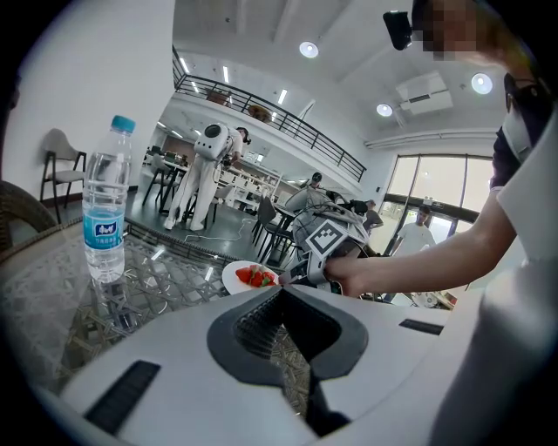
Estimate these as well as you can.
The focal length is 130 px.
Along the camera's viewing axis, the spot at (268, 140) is three hundred forty-four centimetres out.
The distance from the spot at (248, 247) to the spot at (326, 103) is five hundred thirty-eight centimetres.
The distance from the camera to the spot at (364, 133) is four hundred eight centimetres.
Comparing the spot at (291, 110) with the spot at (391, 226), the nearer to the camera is the spot at (391, 226).
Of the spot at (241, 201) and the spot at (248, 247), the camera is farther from the spot at (241, 201).
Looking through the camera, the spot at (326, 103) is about three hundred fifty-nine centimetres away.
